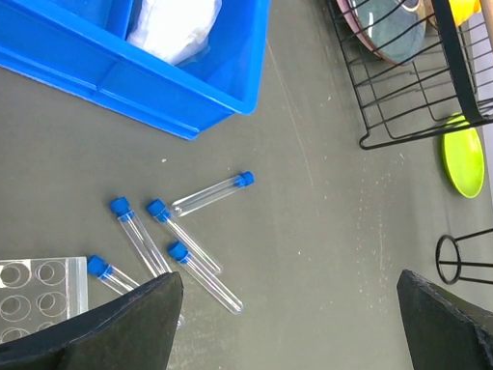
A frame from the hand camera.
### If the gripper's fingertips can travel only 40 cm, is the blue plastic bin at (67,43) out of reach? Format: JSON
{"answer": false}

### Looking at the frame, which way is the blue plastic bin at (67,43) from the blue cap at (157,208), up or down? Format: JSON
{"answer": "up"}

### Against the blue cap at (157,208), is the blue plastic bin at (67,43) positioned right or left in this shot? Format: JSON
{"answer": "left"}

